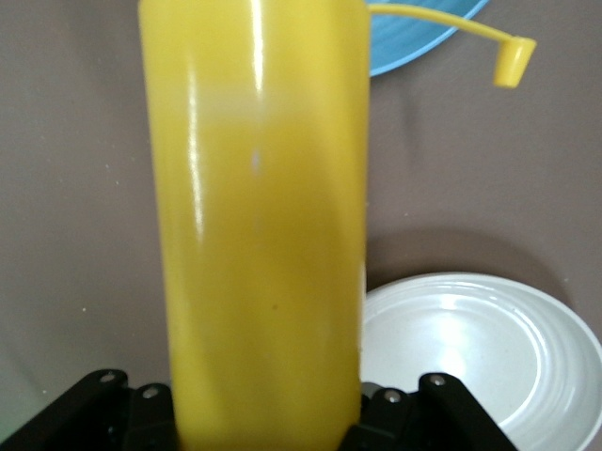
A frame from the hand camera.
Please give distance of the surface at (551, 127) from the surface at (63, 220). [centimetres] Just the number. 31.5
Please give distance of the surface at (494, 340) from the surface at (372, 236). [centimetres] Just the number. 11.2
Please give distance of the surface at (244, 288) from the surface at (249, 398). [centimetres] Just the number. 2.5
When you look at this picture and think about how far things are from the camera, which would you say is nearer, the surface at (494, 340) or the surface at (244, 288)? surface at (244, 288)
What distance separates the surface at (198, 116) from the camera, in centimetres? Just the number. 7.0
